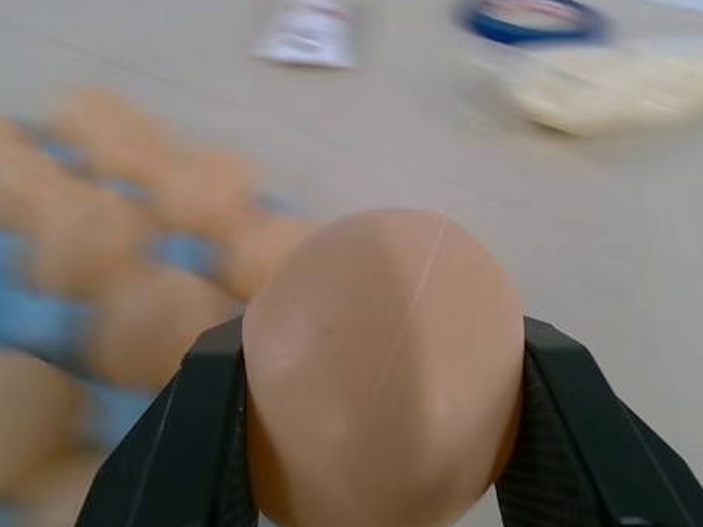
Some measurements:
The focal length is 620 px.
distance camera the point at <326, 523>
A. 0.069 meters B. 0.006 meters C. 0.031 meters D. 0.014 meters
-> A
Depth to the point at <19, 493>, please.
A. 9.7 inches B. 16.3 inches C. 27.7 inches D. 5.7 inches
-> D
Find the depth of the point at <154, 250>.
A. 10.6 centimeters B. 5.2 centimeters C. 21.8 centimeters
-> C
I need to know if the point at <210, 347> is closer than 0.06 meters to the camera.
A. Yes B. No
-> B
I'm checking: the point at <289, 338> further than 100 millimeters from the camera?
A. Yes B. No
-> B
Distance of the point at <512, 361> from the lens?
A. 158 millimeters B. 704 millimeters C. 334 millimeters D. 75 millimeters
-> D
